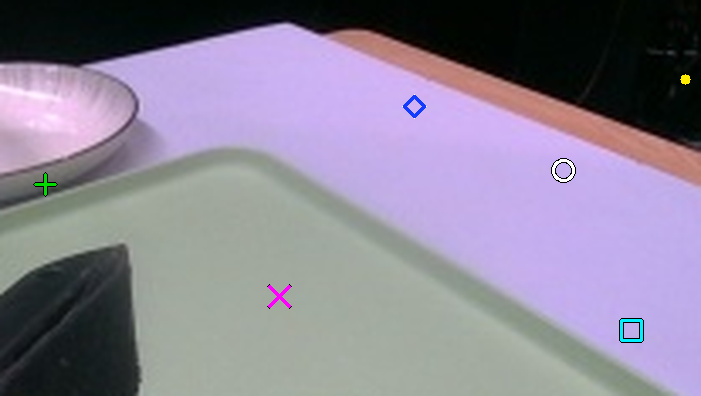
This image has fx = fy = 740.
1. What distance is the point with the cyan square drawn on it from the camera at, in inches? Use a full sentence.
The point with the cyan square drawn on it lies at roughly 13.5 inches from the camera.
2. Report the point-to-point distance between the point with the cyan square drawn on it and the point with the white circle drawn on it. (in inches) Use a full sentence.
A string stretched from the point with the cyan square drawn on it to the point with the white circle drawn on it would measure 6.5 inches.
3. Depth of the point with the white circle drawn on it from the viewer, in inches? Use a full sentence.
From the lens, the point with the white circle drawn on it is about 19.2 inches away.
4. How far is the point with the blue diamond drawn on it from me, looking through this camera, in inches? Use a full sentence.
From the lens, the point with the blue diamond drawn on it is about 22.7 inches away.
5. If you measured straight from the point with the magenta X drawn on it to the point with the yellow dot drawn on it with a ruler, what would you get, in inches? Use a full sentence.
The segment joining the point with the magenta X drawn on it and the point with the yellow dot drawn on it has a length of 76.1 inches.
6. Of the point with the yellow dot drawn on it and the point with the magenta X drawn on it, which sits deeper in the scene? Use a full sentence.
Of the point with the yellow dot drawn on it and the point with the magenta X drawn on it, the one with the larger depth is the point with the yellow dot drawn on it.
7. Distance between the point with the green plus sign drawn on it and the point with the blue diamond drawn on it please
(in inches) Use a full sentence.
Between the point with the green plus sign drawn on it and the point with the blue diamond drawn on it, the distance is 10.9 inches.
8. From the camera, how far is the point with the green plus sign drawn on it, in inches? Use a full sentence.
The distance between the lens and the point with the green plus sign drawn on it is 16.8 inches.
